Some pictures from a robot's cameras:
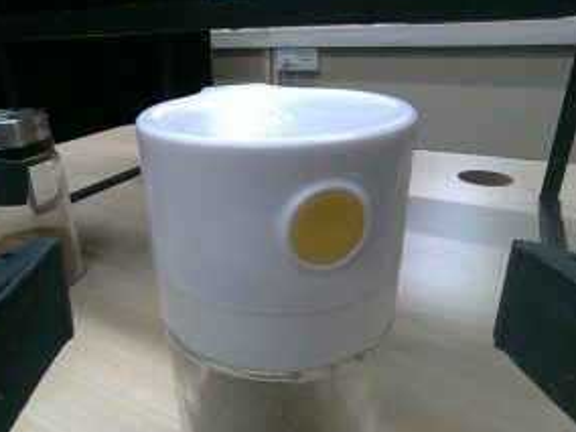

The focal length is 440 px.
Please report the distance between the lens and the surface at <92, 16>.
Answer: 1.1 feet
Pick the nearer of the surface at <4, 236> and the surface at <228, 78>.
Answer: The surface at <4, 236>
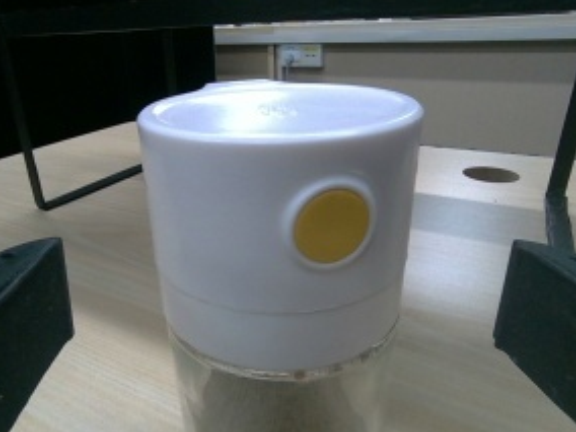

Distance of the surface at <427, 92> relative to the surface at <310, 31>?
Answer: 1.6 feet
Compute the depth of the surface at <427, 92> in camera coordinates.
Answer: 5.4 feet
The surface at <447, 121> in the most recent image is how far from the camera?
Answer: 5.4 feet
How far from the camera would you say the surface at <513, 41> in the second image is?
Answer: 4.8 feet
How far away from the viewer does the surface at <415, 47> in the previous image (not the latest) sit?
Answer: 5.2 feet
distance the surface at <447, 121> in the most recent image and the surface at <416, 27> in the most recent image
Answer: 1.1 feet
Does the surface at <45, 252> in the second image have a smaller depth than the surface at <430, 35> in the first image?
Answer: Yep
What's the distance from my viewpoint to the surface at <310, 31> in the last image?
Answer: 5.6 feet
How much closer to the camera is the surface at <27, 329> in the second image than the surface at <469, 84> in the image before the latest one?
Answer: 4.9 feet
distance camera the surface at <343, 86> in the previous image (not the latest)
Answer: 5.7 feet
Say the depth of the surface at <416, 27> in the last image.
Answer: 5.1 feet
